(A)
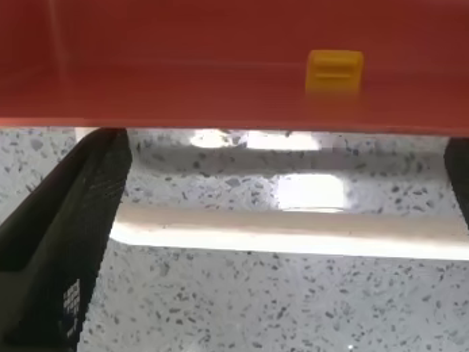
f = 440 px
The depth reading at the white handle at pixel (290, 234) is 16.2 centimetres.
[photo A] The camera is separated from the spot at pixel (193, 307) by 20.8 centimetres.
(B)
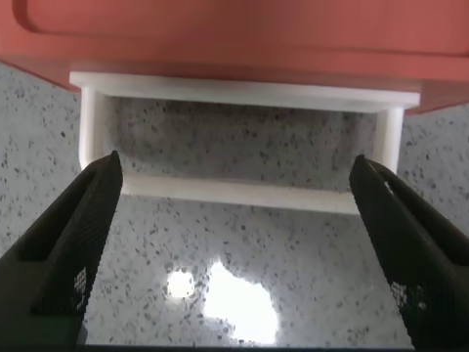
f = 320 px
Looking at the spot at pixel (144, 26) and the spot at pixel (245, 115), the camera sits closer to the spot at pixel (144, 26).
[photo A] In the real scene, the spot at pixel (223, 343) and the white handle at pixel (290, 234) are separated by 8.3 centimetres, point to point.
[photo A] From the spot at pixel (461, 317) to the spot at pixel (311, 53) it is 14.5 centimetres.
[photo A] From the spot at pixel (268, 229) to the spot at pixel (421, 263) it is 7.6 centimetres.
